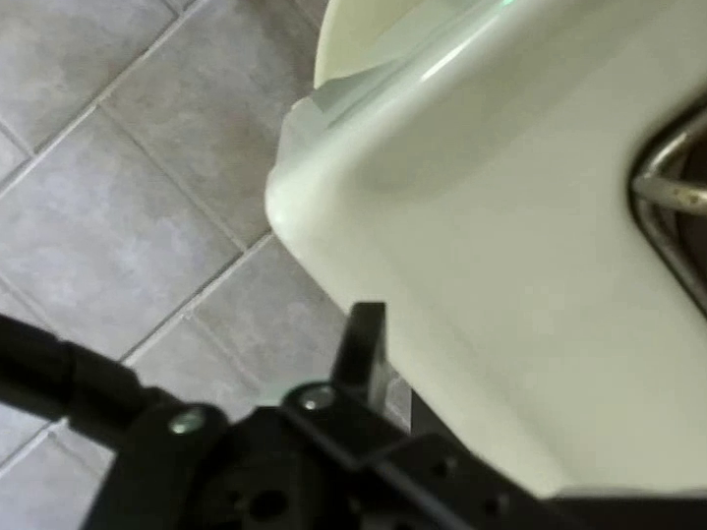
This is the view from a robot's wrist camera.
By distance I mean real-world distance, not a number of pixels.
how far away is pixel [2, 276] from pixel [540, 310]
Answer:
1.192 meters
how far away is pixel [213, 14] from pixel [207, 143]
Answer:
0.186 meters
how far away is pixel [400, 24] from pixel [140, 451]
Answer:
0.214 meters
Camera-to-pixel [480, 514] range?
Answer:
0.082 meters
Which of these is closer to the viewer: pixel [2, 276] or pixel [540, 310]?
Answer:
pixel [540, 310]
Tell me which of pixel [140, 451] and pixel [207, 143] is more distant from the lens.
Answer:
pixel [207, 143]
